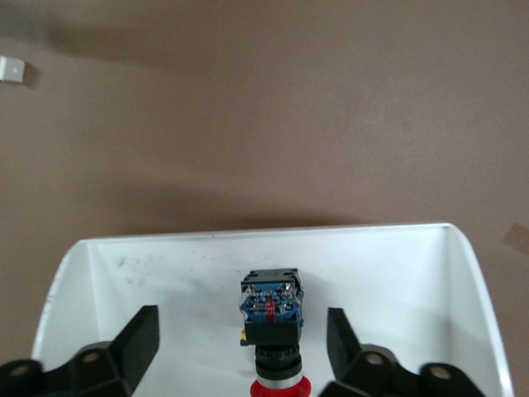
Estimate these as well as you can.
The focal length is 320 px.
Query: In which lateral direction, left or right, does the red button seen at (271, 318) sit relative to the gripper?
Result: right
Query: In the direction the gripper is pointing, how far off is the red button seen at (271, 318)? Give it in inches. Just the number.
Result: 1.0
